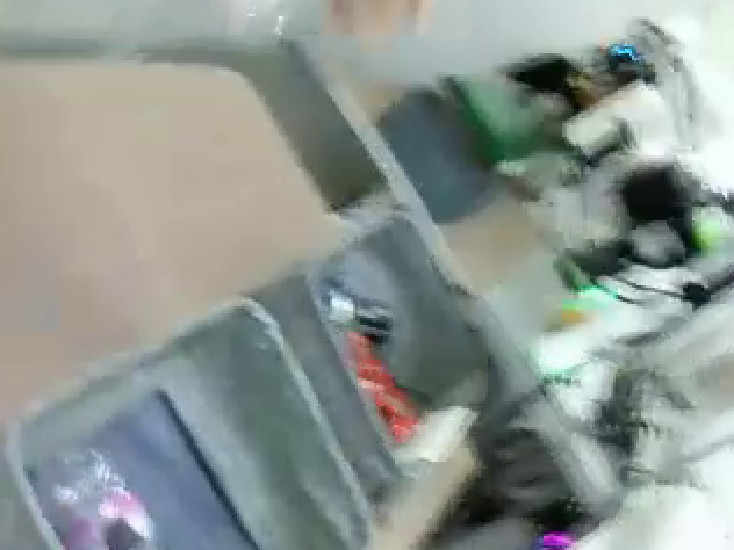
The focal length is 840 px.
Query: Along the viewing direction, how far away is point (207, 140)?
Result: 914 mm
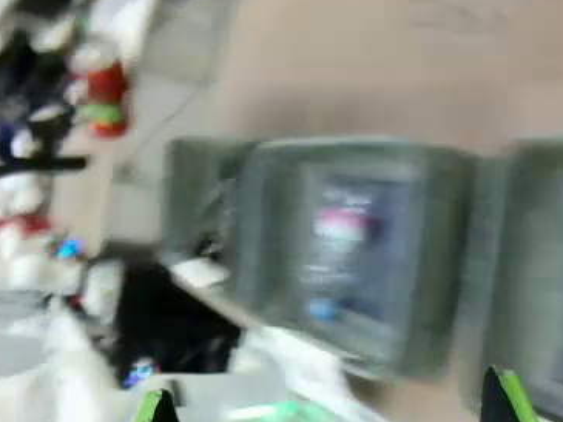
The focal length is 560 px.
Query: Along the viewing direction, how far away is point (343, 173)?
Result: 694 mm
